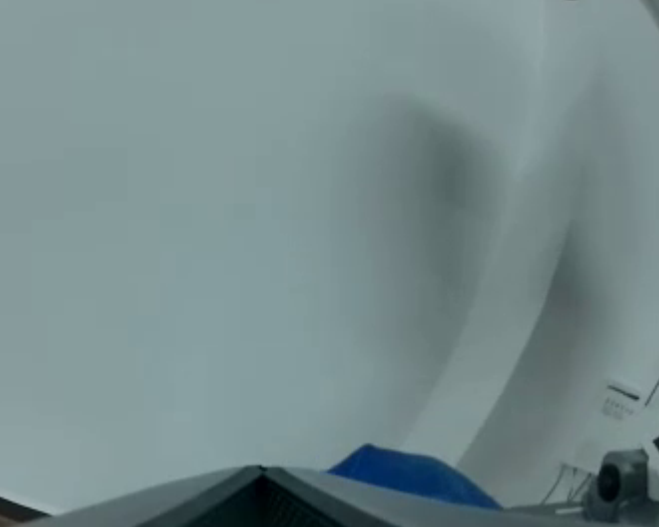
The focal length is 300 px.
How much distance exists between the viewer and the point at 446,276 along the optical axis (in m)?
0.462

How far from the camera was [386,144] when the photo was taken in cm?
39.9

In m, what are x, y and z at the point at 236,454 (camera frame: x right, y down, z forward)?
(-0.139, 0.306, 0.405)

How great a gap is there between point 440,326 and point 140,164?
1.582 feet

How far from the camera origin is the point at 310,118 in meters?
0.365

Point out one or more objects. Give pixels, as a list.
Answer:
- cloth (412,474)

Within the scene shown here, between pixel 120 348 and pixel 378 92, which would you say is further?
pixel 378 92

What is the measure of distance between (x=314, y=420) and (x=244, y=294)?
0.236 metres

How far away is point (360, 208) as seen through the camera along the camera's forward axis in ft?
1.322

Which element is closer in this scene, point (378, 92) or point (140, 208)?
point (140, 208)

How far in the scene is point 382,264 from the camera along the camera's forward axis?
1.397 ft

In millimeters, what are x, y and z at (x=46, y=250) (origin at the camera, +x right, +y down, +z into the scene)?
(-356, -32, 285)

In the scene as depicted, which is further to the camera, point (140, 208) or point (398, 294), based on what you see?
point (398, 294)

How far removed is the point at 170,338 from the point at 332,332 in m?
0.225

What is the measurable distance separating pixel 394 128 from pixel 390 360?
331mm

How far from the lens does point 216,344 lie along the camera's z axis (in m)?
0.373

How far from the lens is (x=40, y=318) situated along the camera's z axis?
0.944 ft

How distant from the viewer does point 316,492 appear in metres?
0.077
